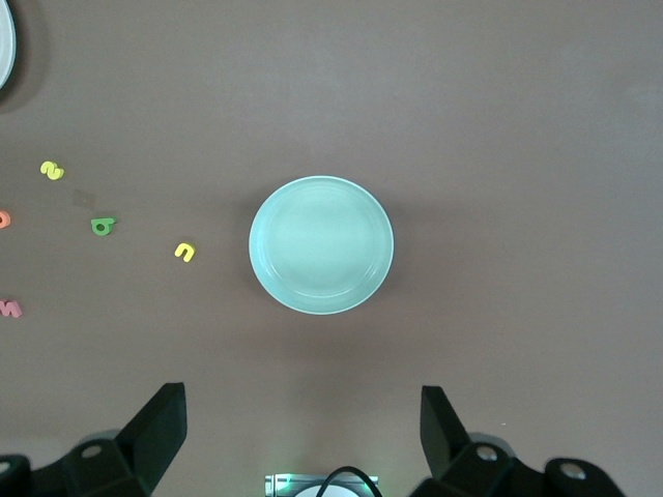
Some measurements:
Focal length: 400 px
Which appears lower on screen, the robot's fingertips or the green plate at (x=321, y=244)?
the robot's fingertips
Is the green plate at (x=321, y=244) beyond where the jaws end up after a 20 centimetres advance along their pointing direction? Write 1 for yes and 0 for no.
1
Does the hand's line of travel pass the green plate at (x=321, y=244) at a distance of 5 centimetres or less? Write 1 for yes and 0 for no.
1
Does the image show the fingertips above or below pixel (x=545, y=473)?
above
